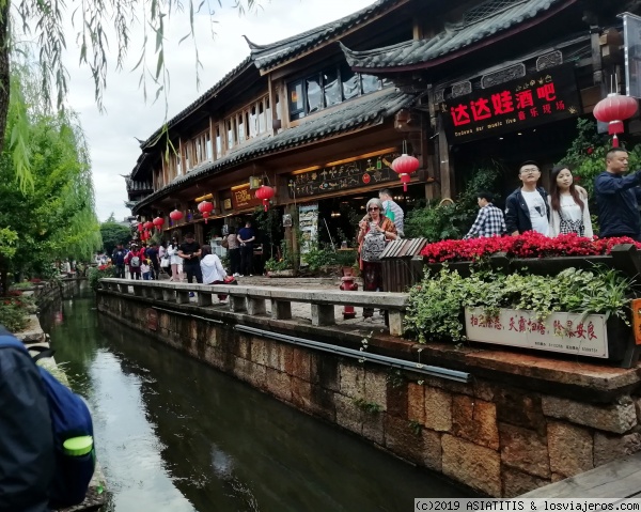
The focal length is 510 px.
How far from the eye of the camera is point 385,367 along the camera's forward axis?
5023mm

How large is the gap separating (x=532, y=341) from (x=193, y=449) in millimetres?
4134

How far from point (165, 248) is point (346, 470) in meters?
16.6

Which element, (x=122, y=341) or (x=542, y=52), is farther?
(x=122, y=341)

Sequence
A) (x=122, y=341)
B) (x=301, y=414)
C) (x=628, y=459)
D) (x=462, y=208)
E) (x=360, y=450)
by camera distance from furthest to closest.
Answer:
(x=122, y=341), (x=462, y=208), (x=301, y=414), (x=360, y=450), (x=628, y=459)

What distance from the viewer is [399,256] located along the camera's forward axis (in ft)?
18.6

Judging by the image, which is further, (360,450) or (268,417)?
(268,417)

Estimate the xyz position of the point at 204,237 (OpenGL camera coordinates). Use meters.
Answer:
(-4.70, 0.74, -20.55)

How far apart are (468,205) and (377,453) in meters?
5.42

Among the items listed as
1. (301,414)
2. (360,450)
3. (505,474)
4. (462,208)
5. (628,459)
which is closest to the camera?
(628,459)

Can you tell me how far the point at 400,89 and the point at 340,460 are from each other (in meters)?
7.83

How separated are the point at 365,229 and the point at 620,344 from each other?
3.62 meters

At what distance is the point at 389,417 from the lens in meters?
5.02

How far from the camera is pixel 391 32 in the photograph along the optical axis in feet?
37.5

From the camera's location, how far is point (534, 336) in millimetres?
3727

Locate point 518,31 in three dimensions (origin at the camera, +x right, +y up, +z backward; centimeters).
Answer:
(287, 325, -735)

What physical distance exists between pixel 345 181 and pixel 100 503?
9.62m

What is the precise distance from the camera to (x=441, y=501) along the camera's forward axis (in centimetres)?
412

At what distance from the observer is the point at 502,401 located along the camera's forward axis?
3863 millimetres

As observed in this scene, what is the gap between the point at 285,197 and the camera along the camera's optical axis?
545 inches

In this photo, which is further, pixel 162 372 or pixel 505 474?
pixel 162 372

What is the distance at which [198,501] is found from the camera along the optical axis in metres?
4.73

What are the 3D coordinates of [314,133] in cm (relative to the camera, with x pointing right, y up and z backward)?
(-13, 268, -1106)
